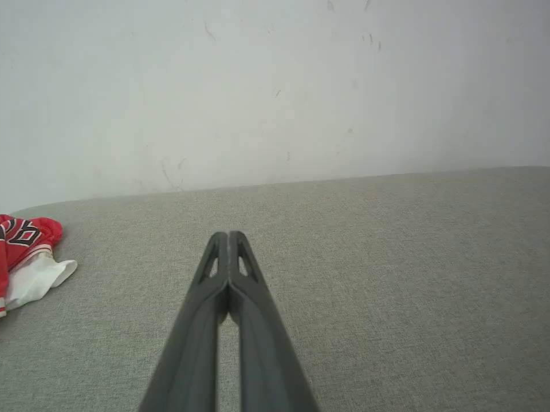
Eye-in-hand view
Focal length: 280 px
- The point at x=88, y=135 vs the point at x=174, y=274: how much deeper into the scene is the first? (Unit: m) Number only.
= 0.214
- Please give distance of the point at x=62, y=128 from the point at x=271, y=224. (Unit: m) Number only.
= 0.448
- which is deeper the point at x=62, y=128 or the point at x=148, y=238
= point at x=62, y=128
